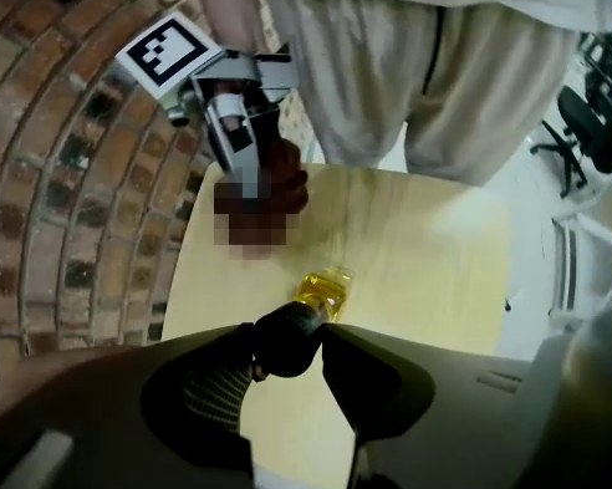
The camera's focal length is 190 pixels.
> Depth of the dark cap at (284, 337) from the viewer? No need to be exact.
Close to 4 in.
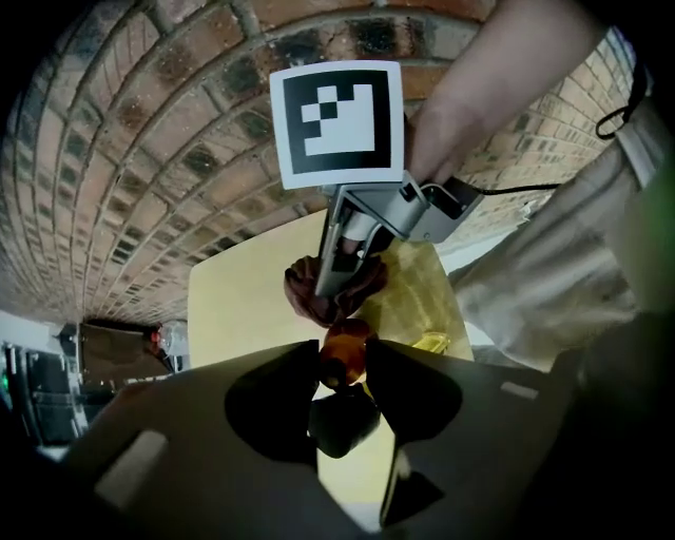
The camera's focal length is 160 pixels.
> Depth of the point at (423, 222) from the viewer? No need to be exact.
Close to 5 in.
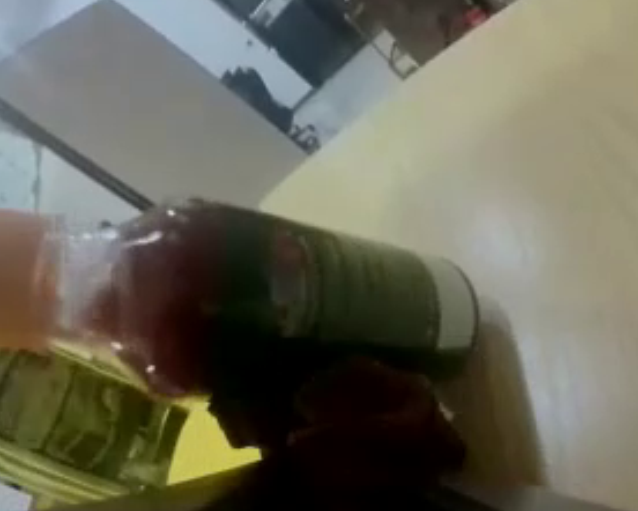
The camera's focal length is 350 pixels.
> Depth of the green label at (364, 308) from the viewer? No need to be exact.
Close to 4 in.
